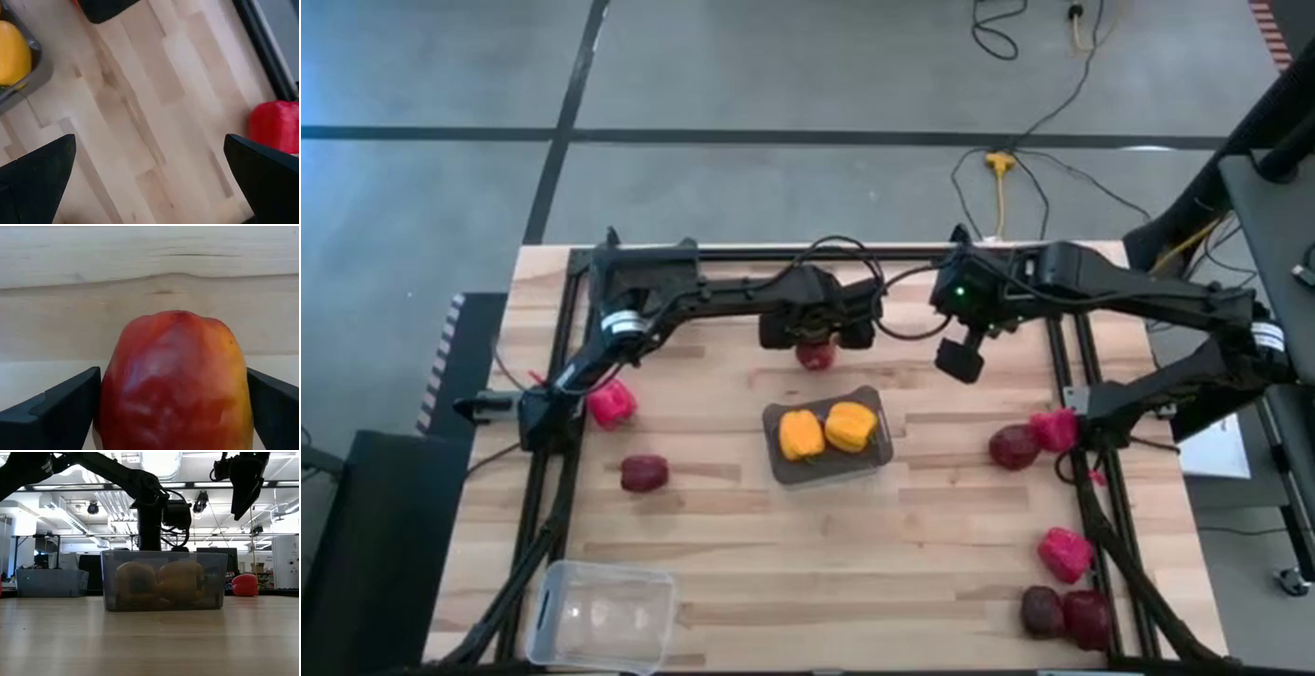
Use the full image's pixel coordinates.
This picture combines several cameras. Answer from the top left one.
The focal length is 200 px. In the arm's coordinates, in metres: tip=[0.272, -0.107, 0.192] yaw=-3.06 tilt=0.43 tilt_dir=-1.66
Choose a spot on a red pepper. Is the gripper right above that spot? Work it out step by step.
Red pepper: pixel (281, 126)
Spot straight below the gripper: (133, 132)
Error right in the picture ~ 0.198 m
Error up in the picture ~ 0.010 m
Picture right, in the arm's axes = (cos(yaw), sin(yaw)) = (cos(-3.06), sin(-3.06)) = (-0.997, -0.082)
Picture up, in the arm's axes = (-sin(yaw), cos(yaw)) = (0.082, -0.997)
Move = error right * picture right + error up * picture up = 0.198 * (-0.997, -0.082) + 0.010 * (0.082, -0.997) = (-0.197, -0.026) m
Target = tip + move = (0.272, -0.107) + (-0.197, -0.026) = (0.075, -0.133) m
Distance to move = sqrt((-0.197)**2 + (-0.026)**2) = 0.199 m
Lined up (within 0.02 m)? 0.199 >= 0.02, so no
